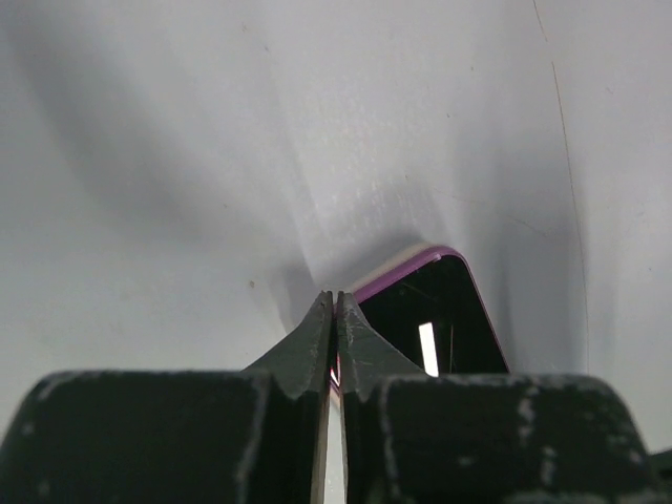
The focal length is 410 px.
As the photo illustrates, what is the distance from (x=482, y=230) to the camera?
0.609ft

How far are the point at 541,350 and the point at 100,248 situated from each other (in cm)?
21.3

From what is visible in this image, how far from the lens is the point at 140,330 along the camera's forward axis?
0.505ft

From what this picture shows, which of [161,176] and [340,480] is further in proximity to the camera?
[340,480]

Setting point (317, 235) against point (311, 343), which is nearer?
point (311, 343)

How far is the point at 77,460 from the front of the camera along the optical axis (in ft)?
0.096

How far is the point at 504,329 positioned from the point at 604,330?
7.0cm

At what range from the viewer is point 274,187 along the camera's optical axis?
0.155 m

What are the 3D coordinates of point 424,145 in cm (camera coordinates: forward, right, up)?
(16.7, 3.5, 4.3)

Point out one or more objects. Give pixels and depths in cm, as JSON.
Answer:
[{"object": "phone", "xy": [442, 314], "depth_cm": 17.4}]

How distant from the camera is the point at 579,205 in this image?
0.198 metres

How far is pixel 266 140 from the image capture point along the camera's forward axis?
0.149 meters

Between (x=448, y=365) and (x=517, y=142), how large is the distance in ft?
0.340

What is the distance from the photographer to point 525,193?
18.7cm

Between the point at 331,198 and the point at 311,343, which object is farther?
the point at 331,198

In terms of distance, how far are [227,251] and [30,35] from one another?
0.291 feet

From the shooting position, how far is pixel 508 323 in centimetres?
20.4

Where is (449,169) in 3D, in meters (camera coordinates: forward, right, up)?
(0.173, 0.047, 0.034)
